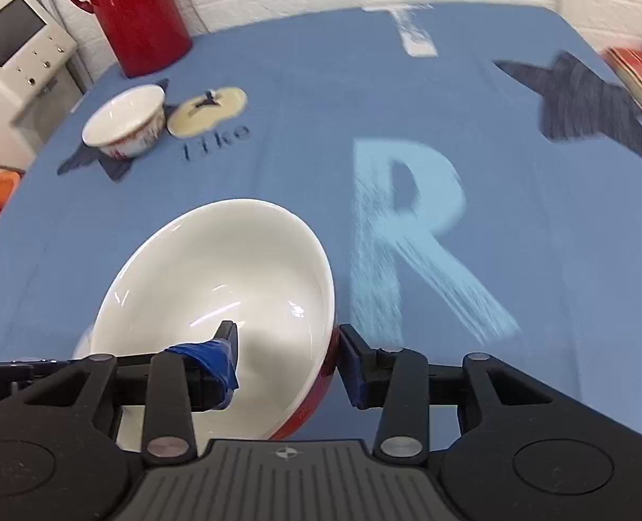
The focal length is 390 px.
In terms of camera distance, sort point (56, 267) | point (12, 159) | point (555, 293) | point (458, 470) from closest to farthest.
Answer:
point (458, 470) < point (555, 293) < point (56, 267) < point (12, 159)

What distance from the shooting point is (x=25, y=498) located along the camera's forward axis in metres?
0.037

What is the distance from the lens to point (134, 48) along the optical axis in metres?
0.540

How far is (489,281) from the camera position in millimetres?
270

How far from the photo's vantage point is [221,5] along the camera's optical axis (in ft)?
1.935

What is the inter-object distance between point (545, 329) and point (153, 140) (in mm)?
437

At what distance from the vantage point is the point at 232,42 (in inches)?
22.78

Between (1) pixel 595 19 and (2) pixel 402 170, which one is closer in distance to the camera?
(2) pixel 402 170

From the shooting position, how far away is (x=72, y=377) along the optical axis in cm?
7.4

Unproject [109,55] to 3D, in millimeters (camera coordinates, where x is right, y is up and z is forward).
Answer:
(-435, 425, 664)

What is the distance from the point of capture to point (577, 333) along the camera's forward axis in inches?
9.18

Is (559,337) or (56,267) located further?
(56,267)

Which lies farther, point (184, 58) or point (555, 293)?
point (184, 58)

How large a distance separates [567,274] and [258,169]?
0.955ft

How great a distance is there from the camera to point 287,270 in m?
0.146

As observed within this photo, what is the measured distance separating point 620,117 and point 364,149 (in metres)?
0.309

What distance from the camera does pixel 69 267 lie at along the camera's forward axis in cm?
34.9

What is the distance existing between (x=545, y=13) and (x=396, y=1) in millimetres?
266

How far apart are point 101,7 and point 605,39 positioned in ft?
3.023

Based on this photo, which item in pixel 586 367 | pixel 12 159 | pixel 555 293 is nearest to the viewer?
pixel 586 367

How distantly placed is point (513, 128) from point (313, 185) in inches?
8.26

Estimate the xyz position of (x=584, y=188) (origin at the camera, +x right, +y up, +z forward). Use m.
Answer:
(0.237, 0.059, 0.296)

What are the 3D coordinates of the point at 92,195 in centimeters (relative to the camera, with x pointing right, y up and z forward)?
(-26.7, 7.3, 40.9)
